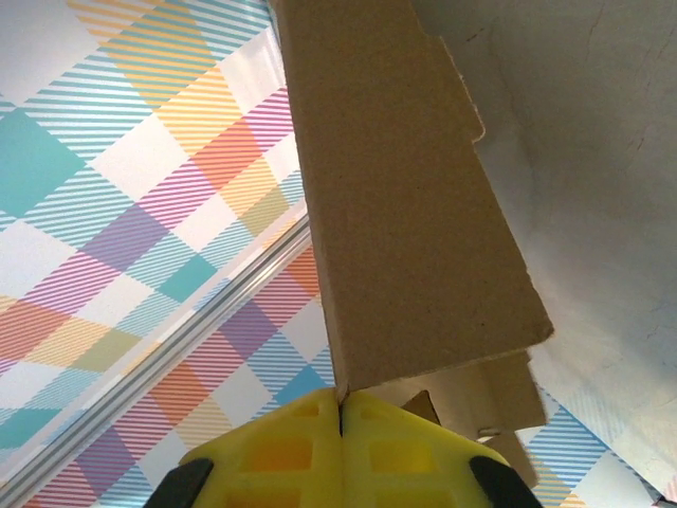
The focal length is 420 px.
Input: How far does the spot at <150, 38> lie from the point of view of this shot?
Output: about 38.9 centimeters
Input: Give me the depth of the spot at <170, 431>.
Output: about 76.1 centimeters
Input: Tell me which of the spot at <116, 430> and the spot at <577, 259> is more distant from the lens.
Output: the spot at <116, 430>
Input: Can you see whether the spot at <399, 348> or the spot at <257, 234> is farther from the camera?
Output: the spot at <257, 234>
